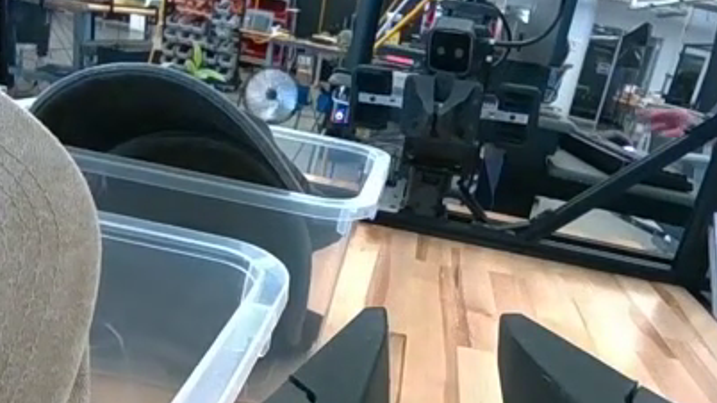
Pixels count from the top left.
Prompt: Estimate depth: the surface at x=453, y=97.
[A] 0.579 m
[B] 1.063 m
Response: [A]

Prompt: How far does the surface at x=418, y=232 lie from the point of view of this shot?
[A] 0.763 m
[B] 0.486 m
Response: [A]

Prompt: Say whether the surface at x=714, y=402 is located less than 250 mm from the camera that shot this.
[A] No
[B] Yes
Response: [A]

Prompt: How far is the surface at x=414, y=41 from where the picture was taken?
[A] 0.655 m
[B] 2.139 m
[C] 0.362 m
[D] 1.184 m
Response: [A]

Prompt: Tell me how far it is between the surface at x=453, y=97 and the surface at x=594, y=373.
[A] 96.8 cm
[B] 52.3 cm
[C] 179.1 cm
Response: [B]

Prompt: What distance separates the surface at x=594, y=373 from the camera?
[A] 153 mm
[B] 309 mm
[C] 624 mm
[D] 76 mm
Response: [D]

